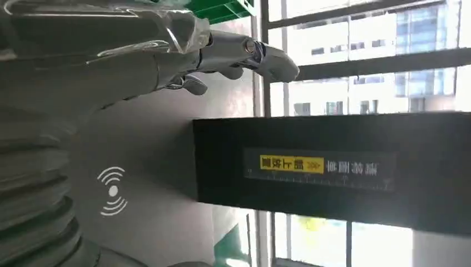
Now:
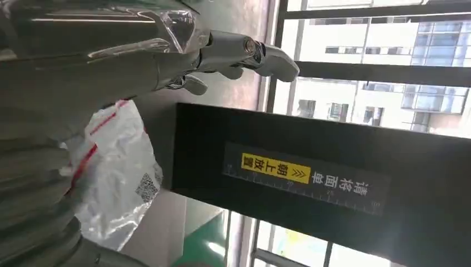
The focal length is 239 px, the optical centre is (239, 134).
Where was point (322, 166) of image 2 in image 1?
[333, 154]
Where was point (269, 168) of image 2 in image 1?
[286, 165]
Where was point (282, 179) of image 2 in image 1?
[300, 173]
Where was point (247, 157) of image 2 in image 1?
[265, 158]
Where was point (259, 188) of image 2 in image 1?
[279, 185]
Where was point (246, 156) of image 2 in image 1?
[264, 157]
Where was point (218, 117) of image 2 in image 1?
[232, 127]
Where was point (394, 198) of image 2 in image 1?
[402, 173]
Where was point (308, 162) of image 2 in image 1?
[320, 154]
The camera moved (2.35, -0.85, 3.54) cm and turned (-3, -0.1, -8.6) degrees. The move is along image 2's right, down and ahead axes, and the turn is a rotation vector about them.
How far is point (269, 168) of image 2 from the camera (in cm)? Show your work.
Same point in image 1: (286, 165)
Lens distortion: small
Corrected for the turn = (286, 165) rotated by (3, 0.1, 8.6) degrees = (282, 159)
Disparity in x = 282 − 269 = 13 px
Pixels from centre = 282 − 239 = 43 px
Depth = (focal length × move right − pixels from centre × move ahead) ÷ disparity = (239 × 2.35 − 43 × 3.54) ÷ 13 = (561.65 − 152.22) ÷ 13 = 409.43 ÷ 13 = 31.5 cm
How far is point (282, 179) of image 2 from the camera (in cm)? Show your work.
Same point in image 1: (300, 173)
Lens distortion: small
Corrected for the turn = (300, 173) rotated by (3, 0.1, 8.6) degrees = (294, 169)
Disparity in x = 294 − 282 = 12 px
Pixels from centre = 294 − 239 = 55 px
Depth = (focal length × move right − pixels from centre × move ahead) ÷ disparity = (239 × 2.35 − 55 × 3.54) ÷ 12 = (561.65 − 194.7) ÷ 12 = 366.95 ÷ 12 = 30.6 cm
